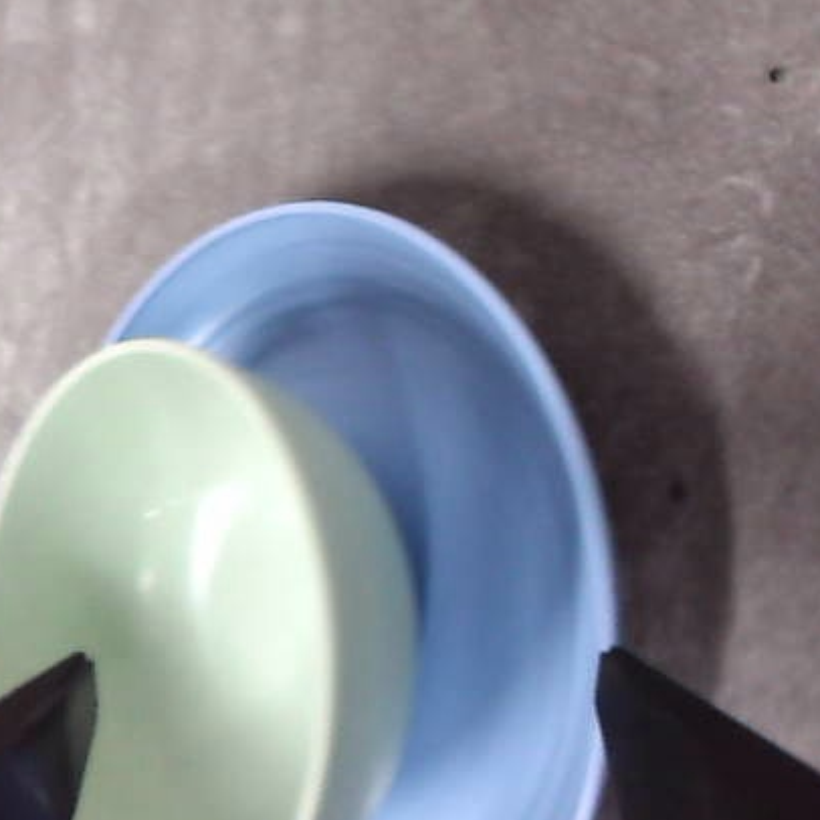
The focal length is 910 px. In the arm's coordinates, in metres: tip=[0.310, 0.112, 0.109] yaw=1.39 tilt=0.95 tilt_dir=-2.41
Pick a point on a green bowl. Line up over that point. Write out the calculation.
Green bowl: pixel (186, 534)
Going straight down, the gripper lands at: (658, 659)
Error right in the image ≈ -0.130 m
Error up in the image ≈ 0.028 m
Image right, in the arm's axes = (cos(yaw), sin(yaw)) = (cos(1.39), sin(1.39)) = (0.180, 0.984)
Image up, in the arm's axes = (-sin(yaw), cos(yaw)) = (-0.984, 0.180)
Move = error right × image right + error up × image up = -0.130 × (0.180, 0.984) + 0.028 × (-0.984, 0.180) = (-0.051, -0.123) m
New position = tip + move = (0.310, 0.112) + (-0.051, -0.123) = (0.259, -0.011) m
Distance to move = √((-0.051)² + (-0.123)²) = 0.133 m
Lined up before moving (within 0.02 m)? 0.133 ≥ 0.02, so no
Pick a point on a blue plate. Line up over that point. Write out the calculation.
Blue plate: pixel (330, 297)
Going straight down, the gripper lands at: (658, 659)
Error right in the image ≈ -0.078 m
Error up in the image ≈ 0.088 m
Image right, in the arm's axes = (cos(yaw), sin(yaw)) = (cos(1.39), sin(1.39)) = (0.180, 0.984)
Image up, in the arm's axes = (-sin(yaw), cos(yaw)) = (-0.984, 0.180)
Move = error right × image right + error up × image up = -0.078 × (0.180, 0.984) + 0.088 × (-0.984, 0.180) = (-0.101, -0.061) m
New position = tip + move = (0.310, 0.112) + (-0.101, -0.061) = (0.209, 0.051) m
Distance to move = √((-0.101)² + (-0.061)²) = 0.118 m
Lined up before moving (within 0.02 m)? 0.118 ≥ 0.02, so no
